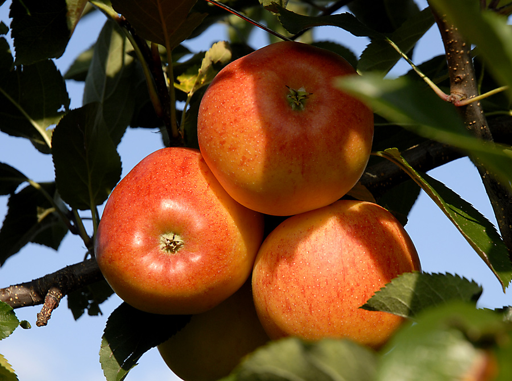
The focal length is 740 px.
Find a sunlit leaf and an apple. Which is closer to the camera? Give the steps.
Sunlit leaf: pixel (422, 293), depth ~ 27.9 cm
Apple: pixel (284, 130), depth ~ 31.4 cm
Comparison: 27.9 < 31.4
Closer to the camera: sunlit leaf
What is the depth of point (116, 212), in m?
0.347
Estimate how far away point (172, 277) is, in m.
0.332
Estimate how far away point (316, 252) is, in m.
0.324
